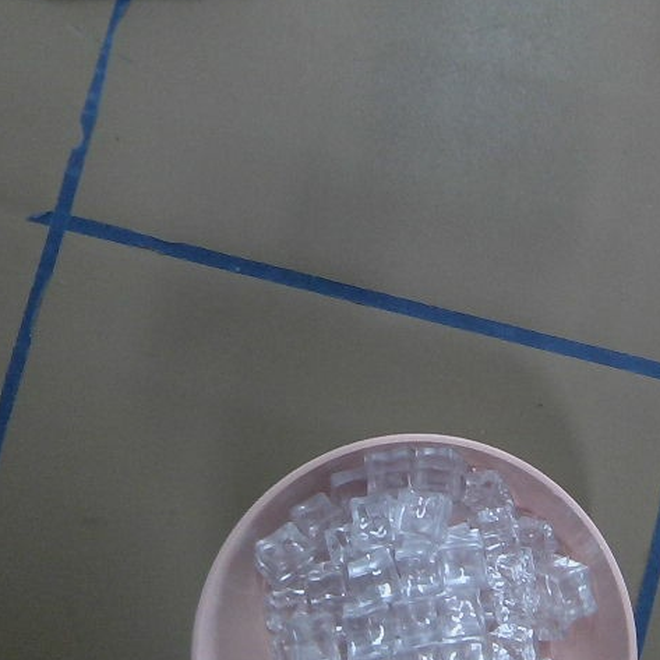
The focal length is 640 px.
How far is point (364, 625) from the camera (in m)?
0.33
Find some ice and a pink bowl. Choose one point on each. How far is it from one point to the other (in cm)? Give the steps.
Ice: at (283, 551), depth ≈ 34.1 cm
Pink bowl: at (228, 628), depth ≈ 32.0 cm
Difference in the image plane ≈ 3.9 cm
Depth difference = 34.1 - 32.0 = 2.1 cm
Total distance = √(difference in the image plane² + depth difference²) = √(3.9² + 2.1²) = 4.4 cm
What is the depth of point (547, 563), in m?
0.34
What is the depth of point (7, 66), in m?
0.40
